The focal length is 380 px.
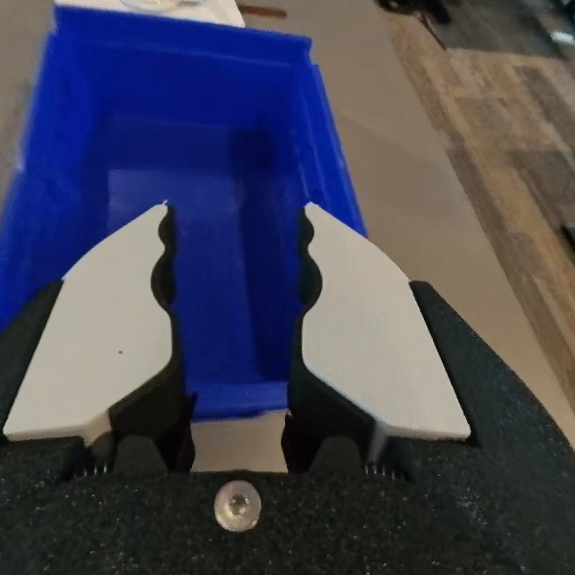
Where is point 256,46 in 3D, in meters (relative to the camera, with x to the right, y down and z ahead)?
(-0.029, -0.213, 0.310)

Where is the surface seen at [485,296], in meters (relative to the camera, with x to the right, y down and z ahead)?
(0.182, 0.002, 0.398)

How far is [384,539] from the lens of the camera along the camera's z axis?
51 millimetres

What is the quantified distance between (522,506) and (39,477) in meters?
0.07

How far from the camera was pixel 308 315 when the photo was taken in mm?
84

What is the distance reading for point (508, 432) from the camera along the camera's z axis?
6.9cm

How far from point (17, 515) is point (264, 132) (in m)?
0.40

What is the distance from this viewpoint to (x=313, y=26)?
50.1 centimetres

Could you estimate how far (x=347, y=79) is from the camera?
473 millimetres

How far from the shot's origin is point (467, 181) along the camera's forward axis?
1.55 m

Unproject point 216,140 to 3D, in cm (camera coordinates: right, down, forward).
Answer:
(-7.5, -15.4, 37.1)

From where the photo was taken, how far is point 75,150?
0.28 m

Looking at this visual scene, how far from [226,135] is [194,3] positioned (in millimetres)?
230

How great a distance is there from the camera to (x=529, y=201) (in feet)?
5.26

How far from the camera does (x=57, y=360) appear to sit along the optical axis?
0.227 feet
